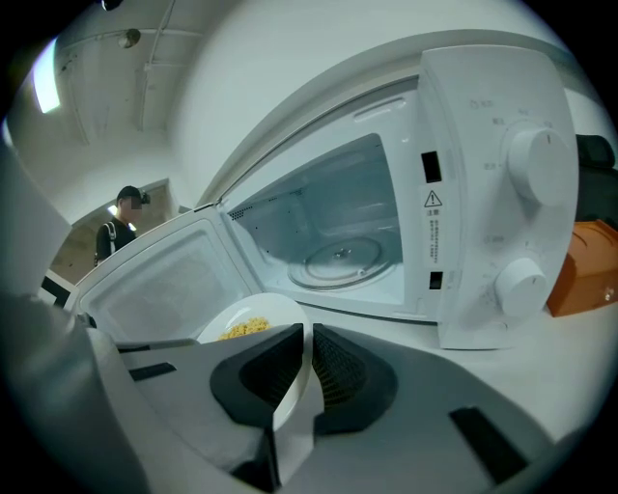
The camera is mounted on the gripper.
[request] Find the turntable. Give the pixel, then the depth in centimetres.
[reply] (338, 262), 30.0 centimetres
